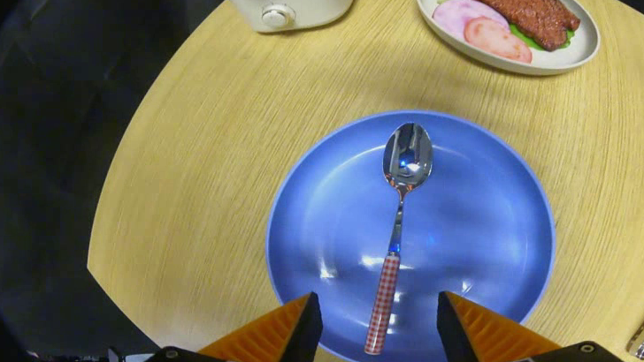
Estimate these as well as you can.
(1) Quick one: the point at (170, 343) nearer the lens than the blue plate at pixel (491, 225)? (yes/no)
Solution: no
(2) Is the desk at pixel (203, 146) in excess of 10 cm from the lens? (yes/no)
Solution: yes
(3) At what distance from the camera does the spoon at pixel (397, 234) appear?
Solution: 19.6 cm
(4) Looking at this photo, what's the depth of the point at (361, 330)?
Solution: 18.8 cm
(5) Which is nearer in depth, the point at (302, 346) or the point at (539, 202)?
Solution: the point at (302, 346)
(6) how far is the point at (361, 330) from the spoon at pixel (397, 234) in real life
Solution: 8.9 cm
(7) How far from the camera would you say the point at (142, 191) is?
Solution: 30.9 cm
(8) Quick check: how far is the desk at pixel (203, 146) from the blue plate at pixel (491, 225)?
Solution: 28.0 cm
